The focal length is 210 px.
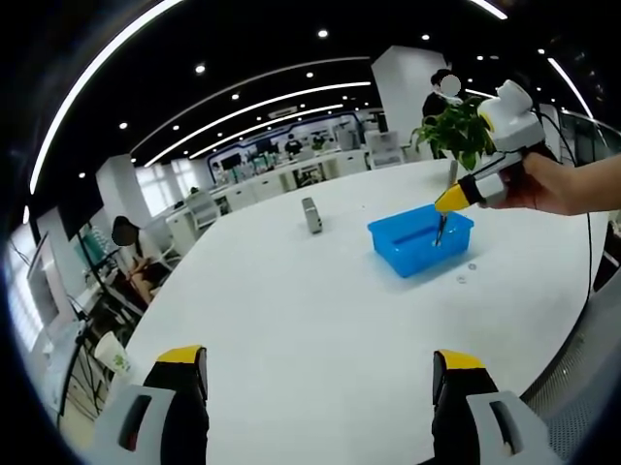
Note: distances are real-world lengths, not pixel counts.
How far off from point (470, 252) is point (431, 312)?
162mm

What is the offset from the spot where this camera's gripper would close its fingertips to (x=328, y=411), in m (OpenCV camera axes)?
(0.003, 0.098, 0.043)

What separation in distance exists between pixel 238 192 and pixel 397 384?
282.2 centimetres

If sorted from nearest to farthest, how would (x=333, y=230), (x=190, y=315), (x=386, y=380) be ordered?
(x=386, y=380) → (x=190, y=315) → (x=333, y=230)

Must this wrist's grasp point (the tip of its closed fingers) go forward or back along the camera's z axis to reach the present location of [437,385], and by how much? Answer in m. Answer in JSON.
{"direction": "back", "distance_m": 0.045}

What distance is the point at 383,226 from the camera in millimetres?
371

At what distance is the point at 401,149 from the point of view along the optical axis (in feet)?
8.906

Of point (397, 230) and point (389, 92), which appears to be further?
point (389, 92)

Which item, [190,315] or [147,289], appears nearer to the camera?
[190,315]

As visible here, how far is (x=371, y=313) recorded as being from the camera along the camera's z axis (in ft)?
0.848

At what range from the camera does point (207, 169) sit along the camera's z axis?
15.379 ft

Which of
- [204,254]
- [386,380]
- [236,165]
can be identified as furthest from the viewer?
[236,165]

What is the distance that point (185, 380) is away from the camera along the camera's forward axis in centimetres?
6.0

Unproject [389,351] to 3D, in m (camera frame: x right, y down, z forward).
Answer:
(0.076, 0.110, 0.202)

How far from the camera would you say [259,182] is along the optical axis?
8.307ft

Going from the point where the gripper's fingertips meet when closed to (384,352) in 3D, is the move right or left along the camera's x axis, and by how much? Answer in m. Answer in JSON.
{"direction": "right", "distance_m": 0.067}

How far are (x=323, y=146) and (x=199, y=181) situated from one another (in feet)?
11.283

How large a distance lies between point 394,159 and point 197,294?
120.11 inches

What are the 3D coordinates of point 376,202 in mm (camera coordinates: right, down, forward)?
(170, -153, 605)

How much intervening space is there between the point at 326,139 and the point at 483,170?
517.9 cm

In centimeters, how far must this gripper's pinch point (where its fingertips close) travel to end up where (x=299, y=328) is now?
16.1

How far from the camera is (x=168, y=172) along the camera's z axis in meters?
4.250

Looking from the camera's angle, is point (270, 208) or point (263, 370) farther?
point (270, 208)

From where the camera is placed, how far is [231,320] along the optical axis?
31.1 cm

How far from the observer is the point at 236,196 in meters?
2.547

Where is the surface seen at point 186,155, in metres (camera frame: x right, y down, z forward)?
(-3.707, -2.672, 4.264)

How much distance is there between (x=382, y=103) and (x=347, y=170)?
193.9 cm
